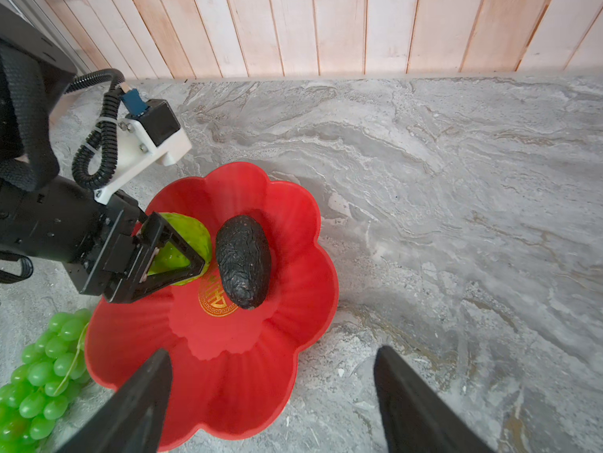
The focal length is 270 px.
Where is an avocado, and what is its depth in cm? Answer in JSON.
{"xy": [242, 250], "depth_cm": 25.4}
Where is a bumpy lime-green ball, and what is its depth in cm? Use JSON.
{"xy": [170, 260], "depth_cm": 24.7}
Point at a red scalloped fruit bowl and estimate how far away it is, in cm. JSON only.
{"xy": [234, 349], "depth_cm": 26.1}
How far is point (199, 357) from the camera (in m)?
0.27
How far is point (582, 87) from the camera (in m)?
0.30
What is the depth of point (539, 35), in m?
0.33
